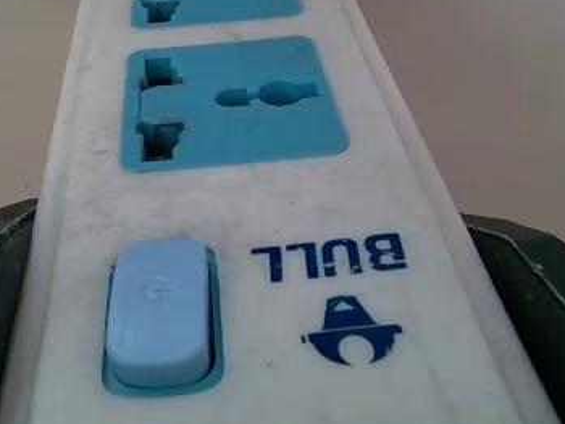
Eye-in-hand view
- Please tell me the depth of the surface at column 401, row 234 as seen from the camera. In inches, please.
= 3.1
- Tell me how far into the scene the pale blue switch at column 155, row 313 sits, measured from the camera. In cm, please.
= 6.6
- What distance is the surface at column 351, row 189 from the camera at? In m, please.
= 0.083
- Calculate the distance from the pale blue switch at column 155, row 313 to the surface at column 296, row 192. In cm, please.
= 2.6
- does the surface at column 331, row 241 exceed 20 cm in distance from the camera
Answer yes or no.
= no
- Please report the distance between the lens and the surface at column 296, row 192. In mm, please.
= 83
